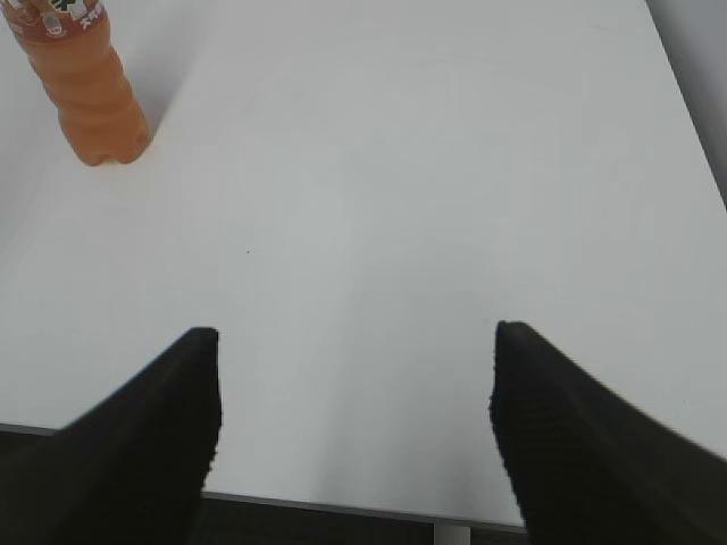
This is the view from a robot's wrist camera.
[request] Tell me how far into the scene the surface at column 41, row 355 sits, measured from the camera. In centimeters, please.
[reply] 35.4
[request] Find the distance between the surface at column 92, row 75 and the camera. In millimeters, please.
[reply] 357
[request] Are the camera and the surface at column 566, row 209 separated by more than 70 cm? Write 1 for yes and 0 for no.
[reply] 0
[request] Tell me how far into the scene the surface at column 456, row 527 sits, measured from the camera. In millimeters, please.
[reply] 330
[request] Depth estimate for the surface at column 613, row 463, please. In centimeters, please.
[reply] 7.1
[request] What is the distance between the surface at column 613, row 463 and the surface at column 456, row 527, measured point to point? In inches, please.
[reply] 11.5
